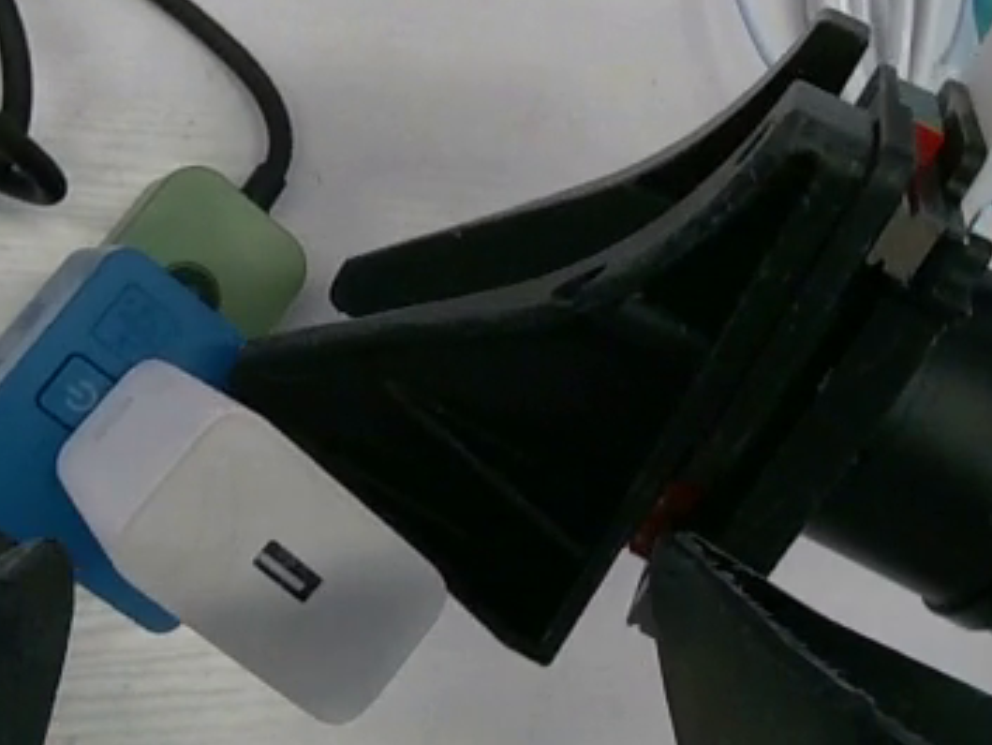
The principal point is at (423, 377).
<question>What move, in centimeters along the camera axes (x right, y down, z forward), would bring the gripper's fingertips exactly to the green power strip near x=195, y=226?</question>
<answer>(-5.0, -6.3, 13.2)</answer>
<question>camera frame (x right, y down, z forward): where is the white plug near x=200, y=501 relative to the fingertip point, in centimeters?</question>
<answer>(-2.4, -0.6, 1.1)</answer>
